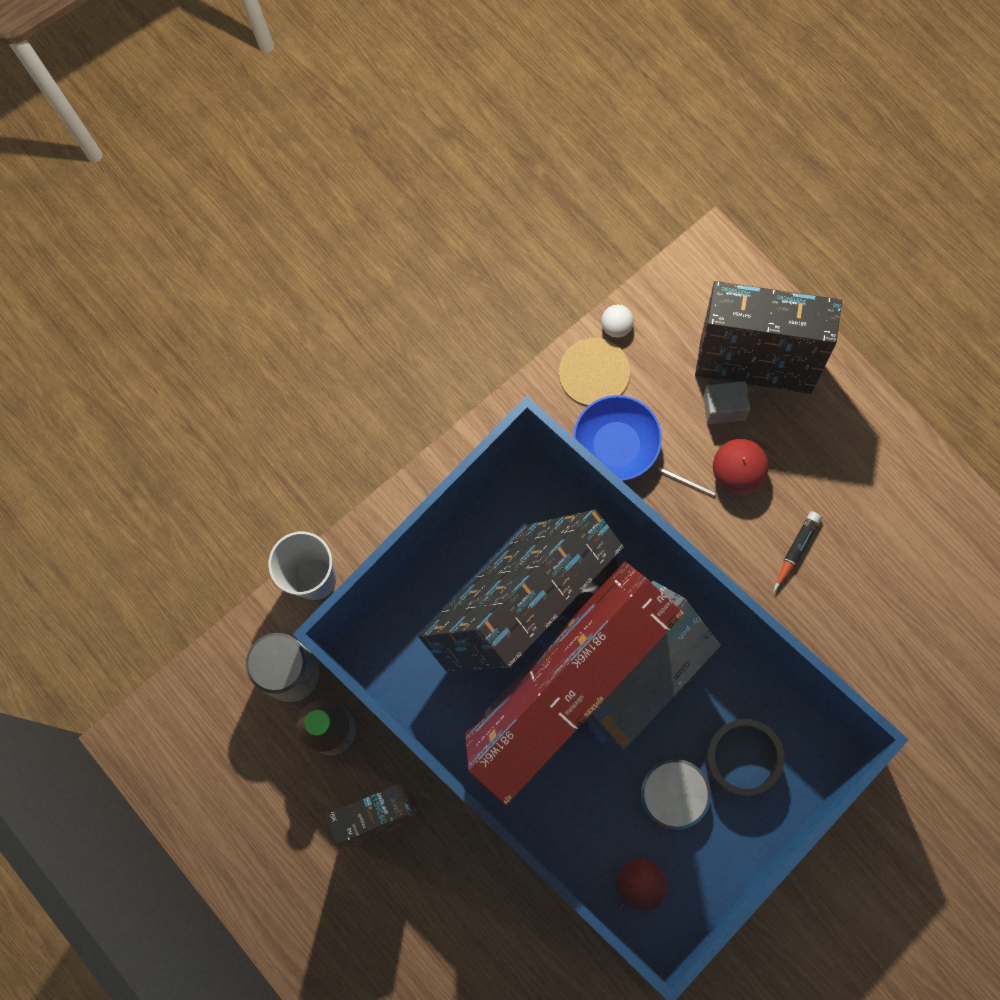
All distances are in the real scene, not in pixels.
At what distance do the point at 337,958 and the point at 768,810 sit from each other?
560 millimetres

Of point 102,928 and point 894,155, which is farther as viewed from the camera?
point 894,155

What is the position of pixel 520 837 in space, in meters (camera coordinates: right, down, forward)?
(0.025, 0.418, 1.945)

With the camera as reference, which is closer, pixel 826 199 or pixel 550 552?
pixel 550 552

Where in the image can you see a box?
(567, 681)

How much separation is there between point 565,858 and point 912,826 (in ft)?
1.404

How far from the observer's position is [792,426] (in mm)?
2050

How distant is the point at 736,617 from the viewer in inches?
76.00

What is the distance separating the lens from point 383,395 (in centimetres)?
277.9

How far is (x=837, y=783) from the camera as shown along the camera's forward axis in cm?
194.2

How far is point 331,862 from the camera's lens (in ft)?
6.404

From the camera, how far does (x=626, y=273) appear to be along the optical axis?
110.60 inches

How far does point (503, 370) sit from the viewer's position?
109.42 inches

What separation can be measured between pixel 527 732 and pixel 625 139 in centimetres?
152.2

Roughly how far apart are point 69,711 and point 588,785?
1.112m

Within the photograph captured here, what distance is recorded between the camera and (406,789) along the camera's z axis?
74.73 inches

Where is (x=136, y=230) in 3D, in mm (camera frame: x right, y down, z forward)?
(-665, -493, 2873)

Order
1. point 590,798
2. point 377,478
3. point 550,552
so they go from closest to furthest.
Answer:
1. point 550,552
2. point 590,798
3. point 377,478
